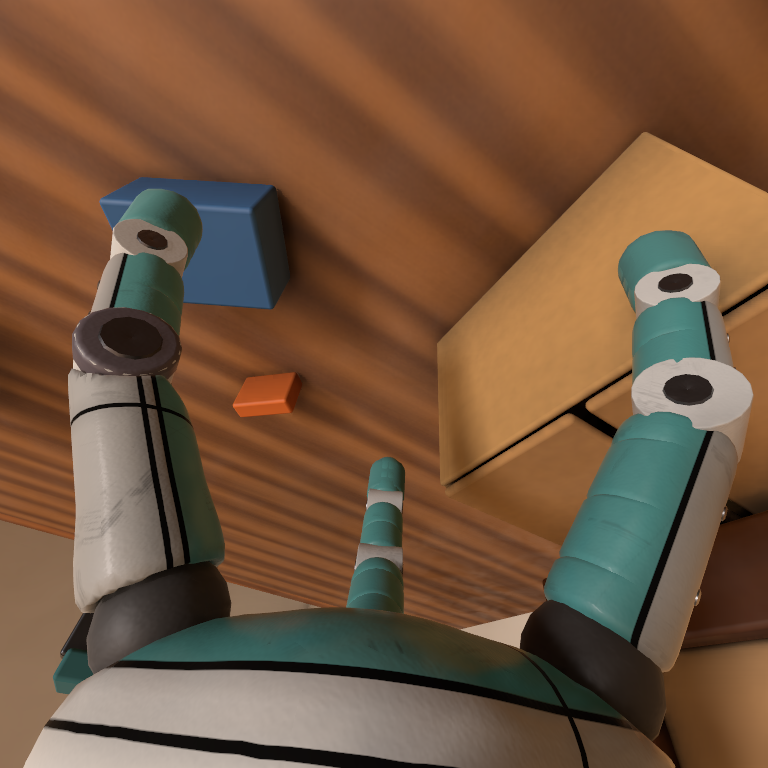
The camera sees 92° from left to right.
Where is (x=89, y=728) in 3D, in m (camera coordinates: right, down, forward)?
(-0.026, 0.031, 0.033)

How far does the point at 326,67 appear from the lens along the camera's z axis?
12.9cm

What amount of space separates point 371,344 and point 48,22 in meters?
0.17

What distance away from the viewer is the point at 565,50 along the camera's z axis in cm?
12.1

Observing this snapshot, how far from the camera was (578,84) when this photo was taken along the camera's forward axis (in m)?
0.13

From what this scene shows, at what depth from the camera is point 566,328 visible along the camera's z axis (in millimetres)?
121

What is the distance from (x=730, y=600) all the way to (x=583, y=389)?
8.4 cm

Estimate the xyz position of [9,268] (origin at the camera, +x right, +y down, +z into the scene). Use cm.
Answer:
(-20.0, -6.2, 19.9)

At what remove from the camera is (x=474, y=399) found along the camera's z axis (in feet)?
0.49

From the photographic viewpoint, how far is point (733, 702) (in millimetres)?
111

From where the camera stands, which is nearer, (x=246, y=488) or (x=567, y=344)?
(x=567, y=344)

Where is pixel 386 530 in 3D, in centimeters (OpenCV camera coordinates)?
(0.1, 5.1, 12.9)

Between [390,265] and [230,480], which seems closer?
[390,265]

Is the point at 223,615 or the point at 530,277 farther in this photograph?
the point at 530,277

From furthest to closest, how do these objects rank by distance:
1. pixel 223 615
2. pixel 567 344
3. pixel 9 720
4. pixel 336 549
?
pixel 9 720 → pixel 336 549 → pixel 567 344 → pixel 223 615

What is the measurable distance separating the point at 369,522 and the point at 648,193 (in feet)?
0.47

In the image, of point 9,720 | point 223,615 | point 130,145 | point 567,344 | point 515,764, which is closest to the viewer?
point 515,764

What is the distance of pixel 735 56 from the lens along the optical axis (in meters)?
0.12

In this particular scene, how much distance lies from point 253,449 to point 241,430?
0.079 feet

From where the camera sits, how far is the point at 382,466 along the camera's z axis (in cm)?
15.9

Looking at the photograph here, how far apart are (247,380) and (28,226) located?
127mm

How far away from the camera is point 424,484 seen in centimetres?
31.2

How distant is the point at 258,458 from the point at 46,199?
20.6 cm
